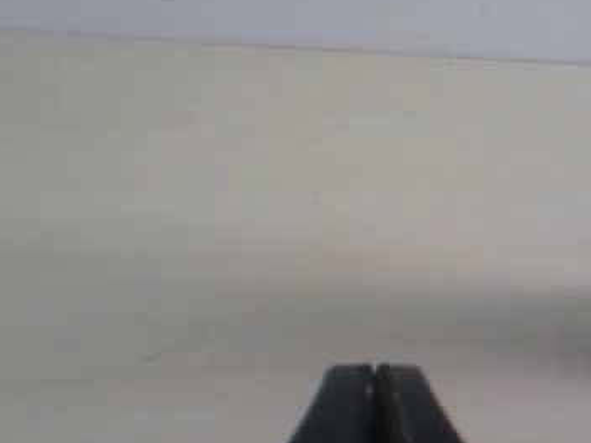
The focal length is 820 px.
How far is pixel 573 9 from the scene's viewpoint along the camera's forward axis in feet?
2.209

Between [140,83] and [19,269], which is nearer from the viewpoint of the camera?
[19,269]

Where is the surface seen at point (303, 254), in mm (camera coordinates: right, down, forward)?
(4, 18, 456)

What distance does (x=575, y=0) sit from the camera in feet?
2.196

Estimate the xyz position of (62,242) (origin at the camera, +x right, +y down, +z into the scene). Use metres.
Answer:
(-0.123, 0.011, 0.455)

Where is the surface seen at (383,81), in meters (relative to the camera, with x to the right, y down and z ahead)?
(0.070, -0.112, 0.651)

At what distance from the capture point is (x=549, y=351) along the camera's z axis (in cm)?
40.0

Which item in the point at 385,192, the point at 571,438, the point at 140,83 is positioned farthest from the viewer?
the point at 140,83

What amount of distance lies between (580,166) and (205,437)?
1.103 feet

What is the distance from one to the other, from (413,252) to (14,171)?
0.790 feet

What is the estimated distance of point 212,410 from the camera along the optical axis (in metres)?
0.361

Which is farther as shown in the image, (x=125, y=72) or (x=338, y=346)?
(x=125, y=72)

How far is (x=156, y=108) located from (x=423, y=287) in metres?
0.251

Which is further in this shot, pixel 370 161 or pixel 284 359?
pixel 370 161

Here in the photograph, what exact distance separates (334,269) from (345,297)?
0.079 feet

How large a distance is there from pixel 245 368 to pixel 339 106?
0.279m

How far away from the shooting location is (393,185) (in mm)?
521

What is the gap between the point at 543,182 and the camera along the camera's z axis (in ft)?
1.759

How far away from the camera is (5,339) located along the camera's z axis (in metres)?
0.392

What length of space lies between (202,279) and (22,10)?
13.71 inches

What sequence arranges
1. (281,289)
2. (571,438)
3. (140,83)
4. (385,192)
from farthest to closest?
(140,83) → (385,192) → (281,289) → (571,438)

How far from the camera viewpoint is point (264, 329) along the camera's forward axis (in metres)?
0.405

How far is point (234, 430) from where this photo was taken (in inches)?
13.87
